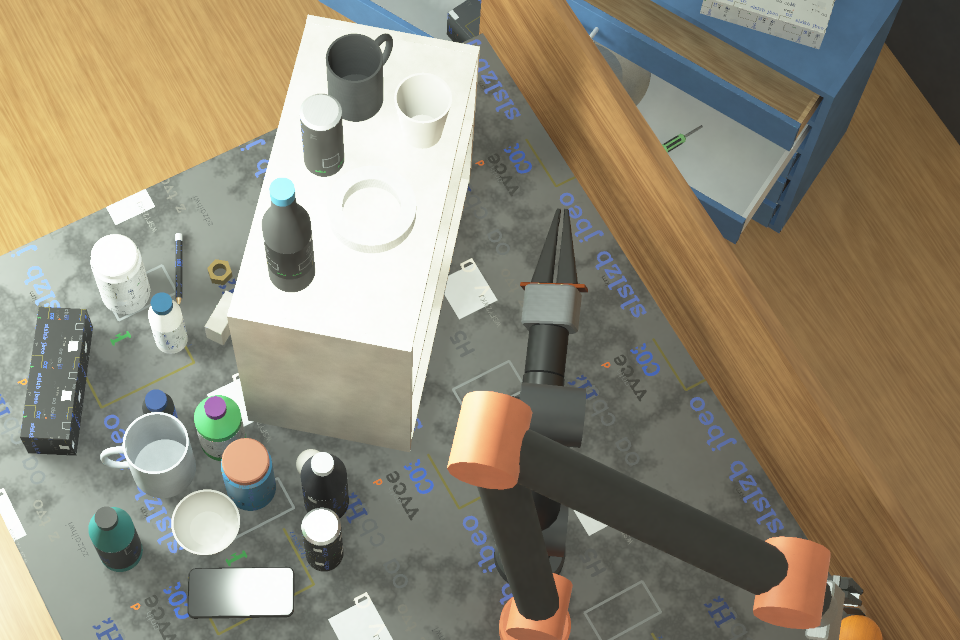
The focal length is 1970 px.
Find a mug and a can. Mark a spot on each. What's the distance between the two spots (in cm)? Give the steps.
Mug: pixel (156, 455), depth ≈ 280.5 cm
Can: pixel (322, 135), depth ≈ 246.3 cm
Gap across the image ≈ 50.0 cm
Depth gap = 280.5 - 246.3 = 34.2 cm
Distance = sqrt(gap across the image^2 + depth gap^2) = sqrt(50.0^2 + 34.2^2) = 60.6 cm
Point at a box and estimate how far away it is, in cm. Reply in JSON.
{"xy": [219, 320], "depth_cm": 284.9}
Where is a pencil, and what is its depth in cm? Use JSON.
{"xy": [178, 268], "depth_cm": 291.6}
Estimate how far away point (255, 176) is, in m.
2.992
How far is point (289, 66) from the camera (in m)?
3.811
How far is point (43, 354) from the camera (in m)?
2.792
